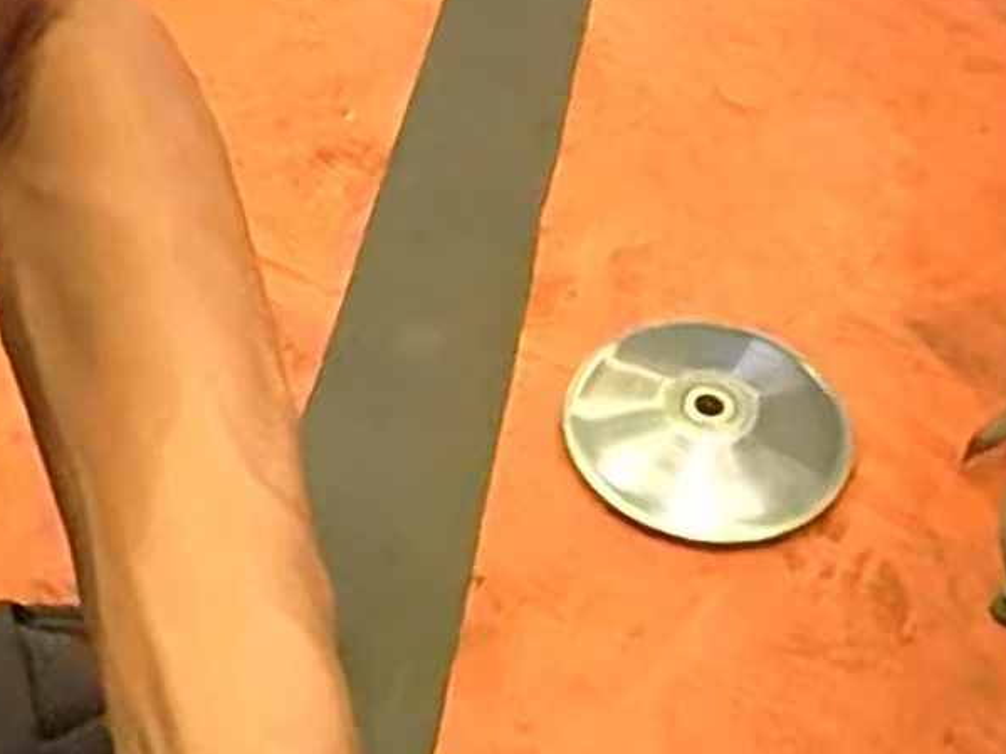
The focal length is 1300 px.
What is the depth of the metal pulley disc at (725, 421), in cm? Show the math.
Opposite edges: (561, 434), (852, 434)
Actual span ≈ 14.2 cm
Span in pixels = 852 - 561 = 291 px
Distance from the camera = focal length × actual span / span in pixels = 1300 × 14.2 / 291 = 63.4 cm
